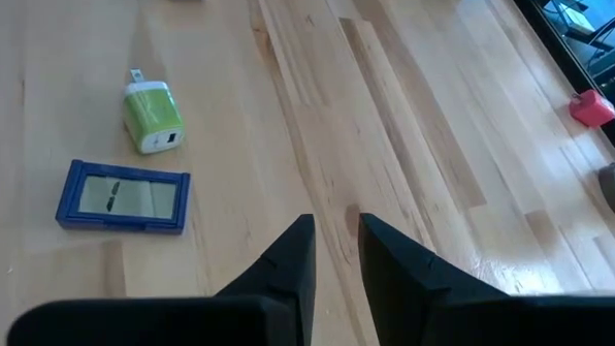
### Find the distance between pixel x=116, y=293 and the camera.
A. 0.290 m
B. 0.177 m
B. 0.177 m

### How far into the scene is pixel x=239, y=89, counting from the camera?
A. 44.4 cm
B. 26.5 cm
B. 26.5 cm

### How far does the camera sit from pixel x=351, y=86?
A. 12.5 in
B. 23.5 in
A. 12.5 in

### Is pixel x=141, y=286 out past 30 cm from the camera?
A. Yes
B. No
B. No

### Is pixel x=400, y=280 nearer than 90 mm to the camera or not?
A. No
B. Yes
B. Yes

